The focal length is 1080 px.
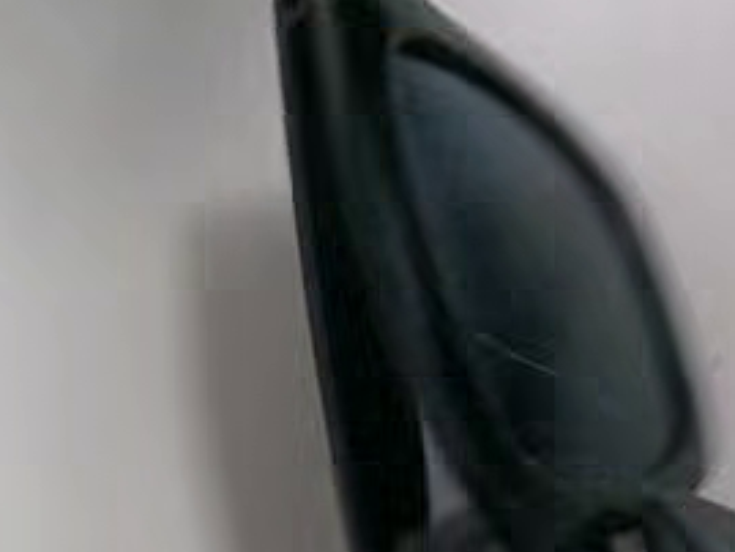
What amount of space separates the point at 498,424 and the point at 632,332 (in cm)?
2.6

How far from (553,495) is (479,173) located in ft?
0.126

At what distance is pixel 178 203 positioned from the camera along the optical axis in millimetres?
139

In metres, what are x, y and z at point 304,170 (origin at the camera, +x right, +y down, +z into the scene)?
(-0.007, -0.011, 0.120)

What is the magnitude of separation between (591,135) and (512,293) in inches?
1.52

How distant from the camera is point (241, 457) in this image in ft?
0.394

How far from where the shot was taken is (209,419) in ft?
0.404

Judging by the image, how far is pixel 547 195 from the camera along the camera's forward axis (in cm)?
11.9

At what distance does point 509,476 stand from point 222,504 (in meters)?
0.039

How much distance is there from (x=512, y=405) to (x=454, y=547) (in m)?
0.016

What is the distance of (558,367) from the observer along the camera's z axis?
0.339ft

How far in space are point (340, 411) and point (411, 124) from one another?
0.031 metres

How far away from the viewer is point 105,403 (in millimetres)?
126

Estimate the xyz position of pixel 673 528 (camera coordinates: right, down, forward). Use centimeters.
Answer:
(2.4, 2.0, 8.1)

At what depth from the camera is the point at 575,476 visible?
0.095 meters

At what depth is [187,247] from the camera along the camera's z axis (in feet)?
0.445

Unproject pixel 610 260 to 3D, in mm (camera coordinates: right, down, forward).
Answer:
(27, -1, 118)

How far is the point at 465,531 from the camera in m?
0.088
